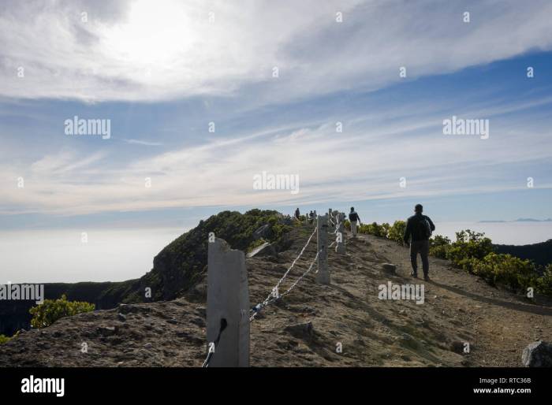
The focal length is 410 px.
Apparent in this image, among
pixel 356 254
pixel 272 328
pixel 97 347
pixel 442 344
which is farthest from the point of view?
pixel 356 254

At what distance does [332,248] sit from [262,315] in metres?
11.0

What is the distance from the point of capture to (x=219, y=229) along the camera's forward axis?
4700 cm

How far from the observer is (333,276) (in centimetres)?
1219

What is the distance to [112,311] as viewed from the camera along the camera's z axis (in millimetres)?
5938

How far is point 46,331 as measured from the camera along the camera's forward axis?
4.93 m

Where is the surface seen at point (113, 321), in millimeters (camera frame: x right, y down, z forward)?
(-2198, 1609, 5586)

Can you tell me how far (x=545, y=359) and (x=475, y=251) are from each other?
41.7 ft

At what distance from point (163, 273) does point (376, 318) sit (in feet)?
171

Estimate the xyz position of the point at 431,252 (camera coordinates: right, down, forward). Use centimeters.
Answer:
(803, 258, 2123)

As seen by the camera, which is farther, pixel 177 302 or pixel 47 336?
pixel 177 302

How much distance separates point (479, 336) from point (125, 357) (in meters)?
8.20

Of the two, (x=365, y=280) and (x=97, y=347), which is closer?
(x=97, y=347)

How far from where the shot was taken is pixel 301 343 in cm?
595

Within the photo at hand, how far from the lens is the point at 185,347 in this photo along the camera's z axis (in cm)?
524

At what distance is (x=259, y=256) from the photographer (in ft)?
43.9

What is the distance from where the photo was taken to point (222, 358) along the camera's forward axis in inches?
161

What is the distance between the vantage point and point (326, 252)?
10.4 meters

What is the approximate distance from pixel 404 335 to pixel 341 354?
230 centimetres

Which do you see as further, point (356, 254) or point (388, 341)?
point (356, 254)

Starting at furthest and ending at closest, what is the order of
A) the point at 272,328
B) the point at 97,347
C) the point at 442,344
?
the point at 442,344, the point at 272,328, the point at 97,347

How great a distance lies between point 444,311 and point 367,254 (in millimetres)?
6977

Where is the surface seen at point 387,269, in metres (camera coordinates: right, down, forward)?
(3.93, 2.38, 14.52)
